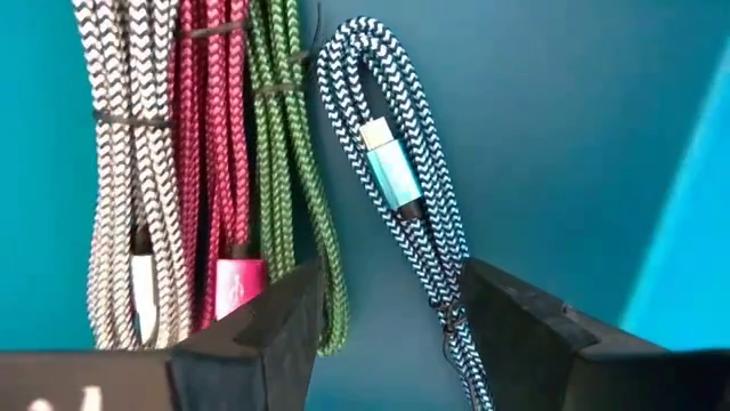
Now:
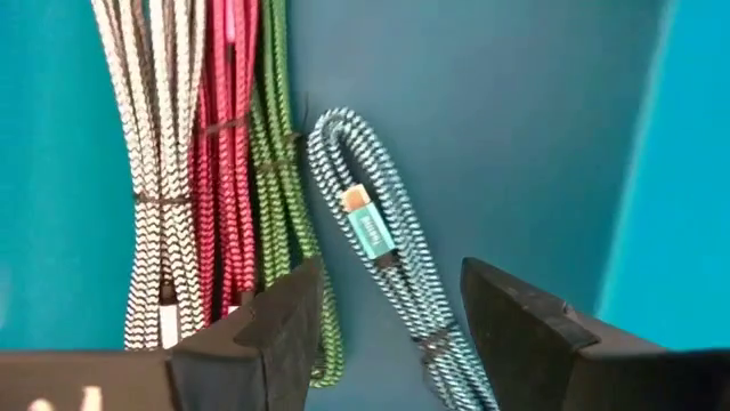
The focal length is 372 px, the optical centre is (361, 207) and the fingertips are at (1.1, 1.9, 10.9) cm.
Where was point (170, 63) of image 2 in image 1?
out of view
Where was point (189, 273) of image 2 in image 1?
[169, 217]
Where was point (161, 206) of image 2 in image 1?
[131, 129]
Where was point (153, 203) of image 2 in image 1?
[121, 124]
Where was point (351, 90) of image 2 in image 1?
[376, 5]
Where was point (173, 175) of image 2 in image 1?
[148, 89]
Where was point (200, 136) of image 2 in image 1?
[183, 42]
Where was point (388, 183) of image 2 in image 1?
[417, 117]
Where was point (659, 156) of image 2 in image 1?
out of view
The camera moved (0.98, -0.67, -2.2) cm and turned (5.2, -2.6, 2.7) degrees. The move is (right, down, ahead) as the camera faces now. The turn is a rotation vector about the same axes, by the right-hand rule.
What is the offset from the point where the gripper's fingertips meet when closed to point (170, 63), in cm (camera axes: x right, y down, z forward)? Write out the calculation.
In image 1: out of view, so can't triangulate
Depth by eye ≈ 11.8 cm
Right of the camera = (x − centre x) × depth / focal length = (170 − 361) × 11.8 / 372 = -6.1 cm
Down from the camera = (y − centre y) × depth / focal length = (63 − 207) × 11.8 / 372 = -4.6 cm
From the fingertips = (right, down, depth) − fingertips = (-6.1, -4.6, 11.8) − (1.1, 1.9, 10.9) = (-7.2, -6.5, 0.9) cm
Is that point where the fingertips would close? no
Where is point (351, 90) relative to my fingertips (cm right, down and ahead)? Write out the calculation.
In image 1: (376, 5)
Lens distortion: small
Corrected for the turn = (376, 5) rotated by (-5.2, 2.6, -2.7) degrees = (384, 46)
Parallax in y = 46 − 90 = -44 px
Pixels from centre = 46 − 207 = -161 px
Depth = (focal length × move down − pixels from centre × move ahead) / parallax = (372 × (-0.67) − (-161) × (-2.2)) / (-44) = (-249.24 − 354.2) / (-44) = -603.44 / (-44) = 13.7 cm
Right of the camera = (x − centre x) × depth / focal length = (351 − 361) × 13.7 / 372 = -0.4 cm
Down from the camera = (y − centre y) × depth / focal length = (90 − 207) × 13.7 / 372 = -4.3 cm
From the fingertips = (right, down, depth) − fingertips = (-0.4, -4.3, 13.7) − (1.1, 1.9, 10.9) = (-1.5, -6.2, 2.8) cm
Is that point where the fingertips would close? no
